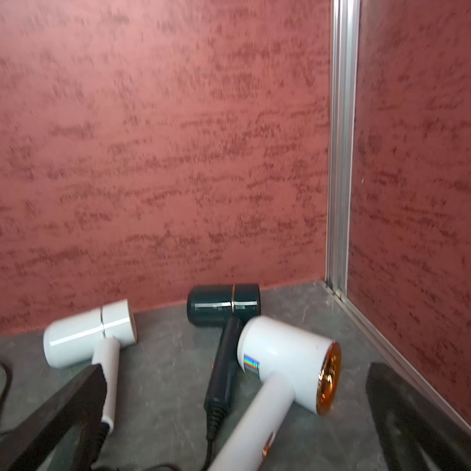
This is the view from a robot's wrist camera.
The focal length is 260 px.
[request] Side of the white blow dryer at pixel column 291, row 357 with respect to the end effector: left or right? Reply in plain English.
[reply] Relative to my fingers, the white blow dryer at pixel column 291, row 357 is on my right.
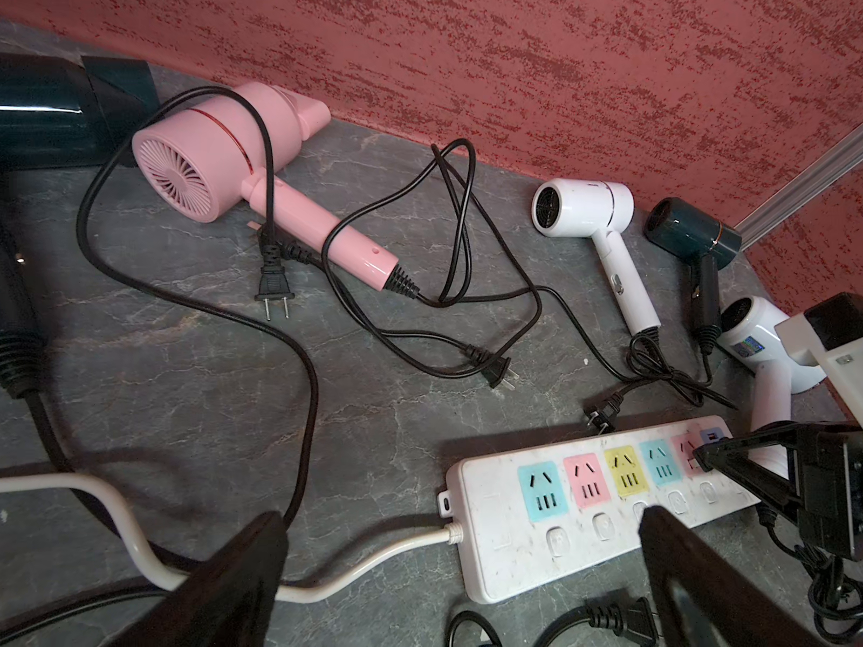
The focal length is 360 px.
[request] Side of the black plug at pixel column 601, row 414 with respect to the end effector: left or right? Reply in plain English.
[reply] Relative to my fingers, the black plug at pixel column 601, row 414 is on my right.
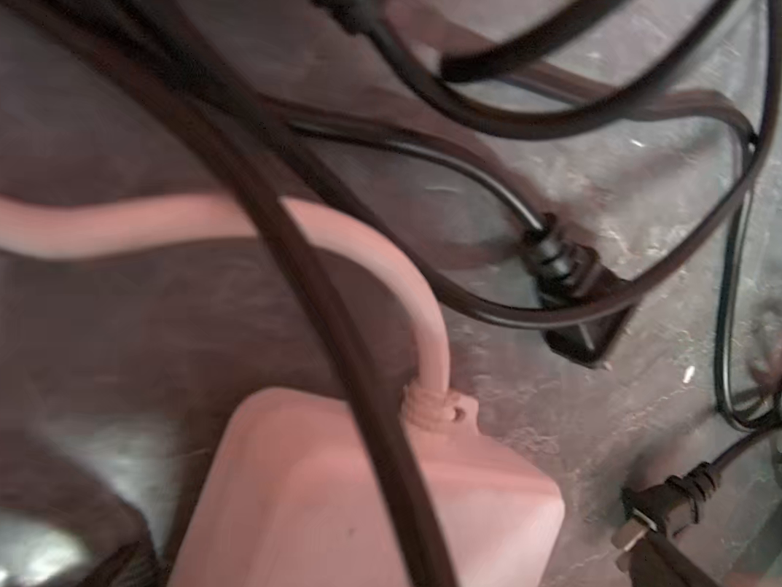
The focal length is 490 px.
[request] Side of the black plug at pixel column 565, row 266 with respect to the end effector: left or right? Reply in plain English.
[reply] Relative to my fingers, the black plug at pixel column 565, row 266 is on my right.
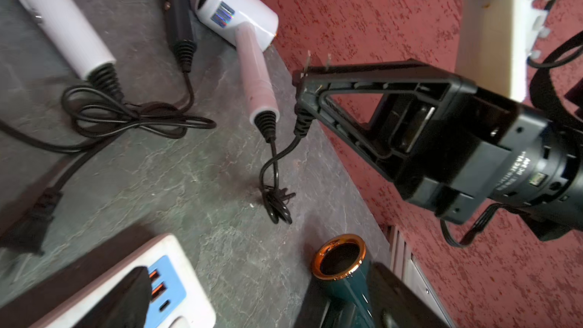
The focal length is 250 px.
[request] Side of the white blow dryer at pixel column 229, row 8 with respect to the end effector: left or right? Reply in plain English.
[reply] Relative to my fingers, the white blow dryer at pixel column 229, row 8 is on my left.
